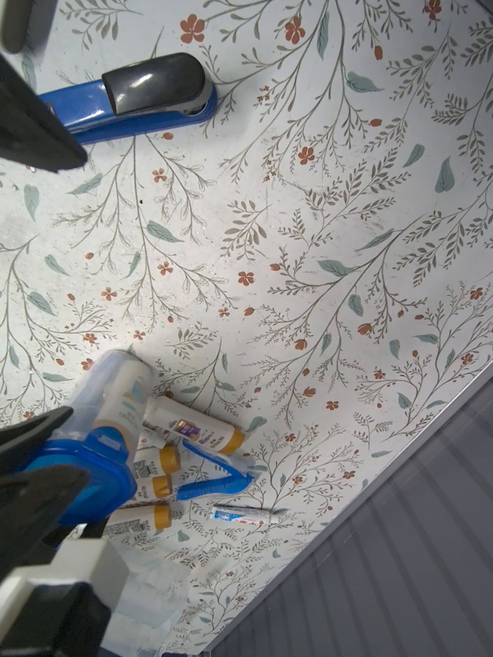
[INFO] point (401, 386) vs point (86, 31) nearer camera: Point (86, 31)
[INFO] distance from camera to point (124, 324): 329 mm
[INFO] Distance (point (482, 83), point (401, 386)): 331 mm
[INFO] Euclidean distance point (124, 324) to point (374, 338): 274 mm
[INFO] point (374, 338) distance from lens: 369 mm
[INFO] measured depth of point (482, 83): 256 mm
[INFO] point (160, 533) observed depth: 501 mm
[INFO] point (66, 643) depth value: 152 mm
